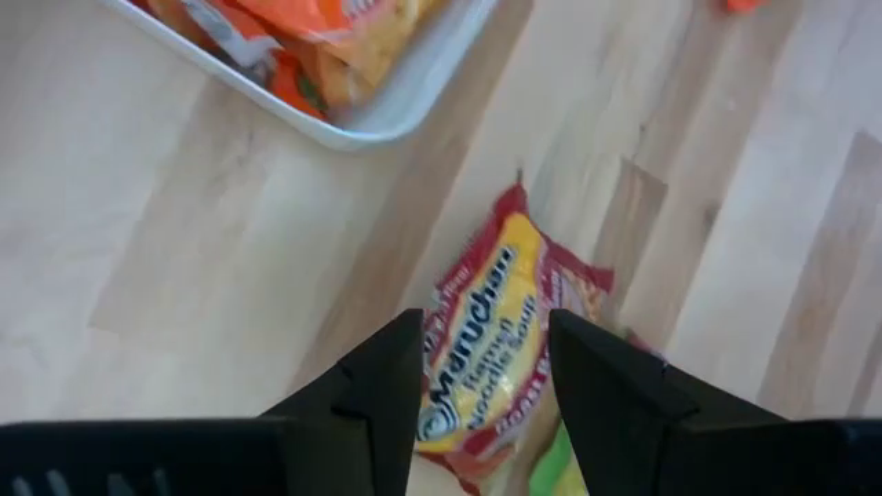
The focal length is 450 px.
**From the fingertips, how would one move along the gripper's axes to arrive at the red packet located at 492,350?
A: right: 0.011 meters; up: 0.055 meters; forward: 0.078 meters
B: right: 0.011 meters; down: 0.055 meters; forward: 0.078 meters**
B

